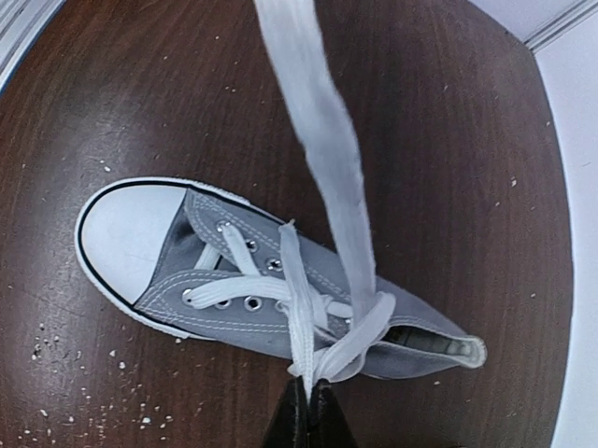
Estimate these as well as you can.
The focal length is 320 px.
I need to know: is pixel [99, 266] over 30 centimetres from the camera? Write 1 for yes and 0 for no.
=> 0
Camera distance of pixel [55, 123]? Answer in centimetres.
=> 17.6 centimetres
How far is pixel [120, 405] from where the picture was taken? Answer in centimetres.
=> 15.6 centimetres
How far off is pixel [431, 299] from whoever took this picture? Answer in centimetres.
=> 25.0 centimetres
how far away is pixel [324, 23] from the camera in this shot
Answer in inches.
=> 11.0 inches
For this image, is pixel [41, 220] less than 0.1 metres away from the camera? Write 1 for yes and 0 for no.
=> 0
